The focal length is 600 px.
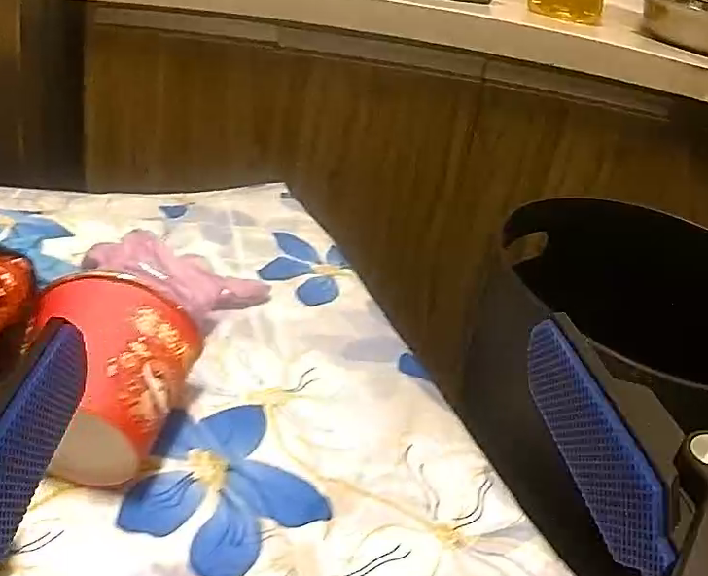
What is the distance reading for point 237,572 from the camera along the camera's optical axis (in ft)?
0.709

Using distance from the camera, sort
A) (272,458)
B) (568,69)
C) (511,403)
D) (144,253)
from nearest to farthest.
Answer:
(272,458), (511,403), (144,253), (568,69)

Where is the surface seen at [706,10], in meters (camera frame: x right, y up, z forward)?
(0.713, 0.501, 0.943)

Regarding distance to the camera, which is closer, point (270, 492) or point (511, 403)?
point (270, 492)

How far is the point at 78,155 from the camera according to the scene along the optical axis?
0.935 metres

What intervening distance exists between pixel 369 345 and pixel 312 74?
55.0 centimetres

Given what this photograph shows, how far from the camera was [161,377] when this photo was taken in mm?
244

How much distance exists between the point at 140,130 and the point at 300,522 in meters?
0.798

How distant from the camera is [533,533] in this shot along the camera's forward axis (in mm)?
264

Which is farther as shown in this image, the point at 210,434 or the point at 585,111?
the point at 585,111

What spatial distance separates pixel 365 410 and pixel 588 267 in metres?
0.226

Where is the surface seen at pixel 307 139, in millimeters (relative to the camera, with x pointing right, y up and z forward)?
(-67, 217, 861)

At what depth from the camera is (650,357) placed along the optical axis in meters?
0.445

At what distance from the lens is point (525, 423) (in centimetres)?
30.7

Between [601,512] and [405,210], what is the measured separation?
32.64 inches

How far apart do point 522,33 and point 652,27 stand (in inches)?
21.29

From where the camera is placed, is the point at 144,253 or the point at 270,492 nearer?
the point at 270,492

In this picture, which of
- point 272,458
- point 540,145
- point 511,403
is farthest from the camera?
point 540,145

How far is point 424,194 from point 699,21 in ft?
2.266

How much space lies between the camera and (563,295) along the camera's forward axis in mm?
451

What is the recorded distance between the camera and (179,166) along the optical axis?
2.988 feet

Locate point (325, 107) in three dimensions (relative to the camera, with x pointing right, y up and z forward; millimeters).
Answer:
(-40, 258, 833)

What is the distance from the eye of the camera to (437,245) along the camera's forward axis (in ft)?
3.032
